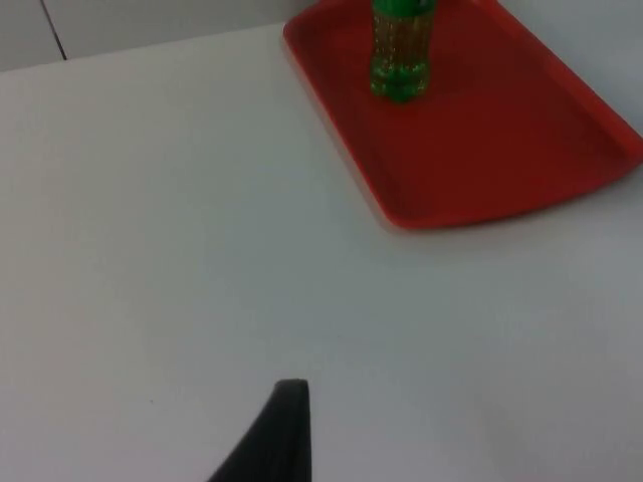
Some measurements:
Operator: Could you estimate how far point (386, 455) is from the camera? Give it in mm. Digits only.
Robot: 398
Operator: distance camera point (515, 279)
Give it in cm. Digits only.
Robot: 48.6
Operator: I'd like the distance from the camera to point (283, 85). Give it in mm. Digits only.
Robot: 656
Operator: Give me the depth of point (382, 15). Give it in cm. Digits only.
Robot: 56.9
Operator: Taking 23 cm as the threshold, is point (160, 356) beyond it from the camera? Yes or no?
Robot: Yes
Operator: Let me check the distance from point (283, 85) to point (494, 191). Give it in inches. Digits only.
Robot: 10.0
